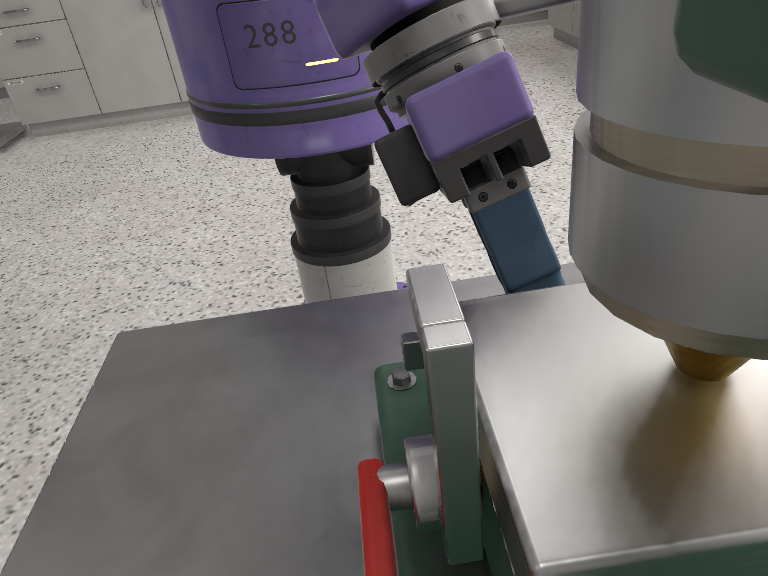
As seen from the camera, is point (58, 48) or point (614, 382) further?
point (58, 48)

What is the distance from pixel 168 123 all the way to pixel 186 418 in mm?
4068

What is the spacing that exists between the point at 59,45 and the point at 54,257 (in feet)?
6.96

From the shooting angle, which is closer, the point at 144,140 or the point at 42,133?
the point at 144,140

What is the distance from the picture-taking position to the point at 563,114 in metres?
3.17

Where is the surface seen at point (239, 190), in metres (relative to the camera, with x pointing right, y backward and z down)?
(-0.688, -2.797, -0.464)

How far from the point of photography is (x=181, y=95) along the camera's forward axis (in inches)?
158.19

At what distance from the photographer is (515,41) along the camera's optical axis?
4.89m

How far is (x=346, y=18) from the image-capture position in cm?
27.5

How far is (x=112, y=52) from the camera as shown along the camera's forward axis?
383.7 centimetres

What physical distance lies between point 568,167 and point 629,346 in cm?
252.1

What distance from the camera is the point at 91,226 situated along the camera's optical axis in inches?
104.06

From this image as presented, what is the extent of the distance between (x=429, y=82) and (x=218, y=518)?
0.764ft

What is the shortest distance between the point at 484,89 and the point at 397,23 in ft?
0.18

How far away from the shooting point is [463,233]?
2164mm

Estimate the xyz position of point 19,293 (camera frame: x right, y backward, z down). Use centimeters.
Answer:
(-135.5, -218.6, 2.0)

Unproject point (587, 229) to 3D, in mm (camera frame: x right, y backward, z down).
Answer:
(54, -156, -16)

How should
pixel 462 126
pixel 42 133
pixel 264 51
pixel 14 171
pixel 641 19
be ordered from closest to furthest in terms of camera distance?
pixel 641 19
pixel 462 126
pixel 264 51
pixel 14 171
pixel 42 133

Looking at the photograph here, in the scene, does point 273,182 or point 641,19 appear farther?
point 273,182

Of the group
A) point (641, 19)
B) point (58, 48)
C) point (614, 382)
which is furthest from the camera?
point (58, 48)

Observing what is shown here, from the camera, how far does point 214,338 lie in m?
0.42

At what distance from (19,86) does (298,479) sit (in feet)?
14.87

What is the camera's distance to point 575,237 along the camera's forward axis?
166 mm
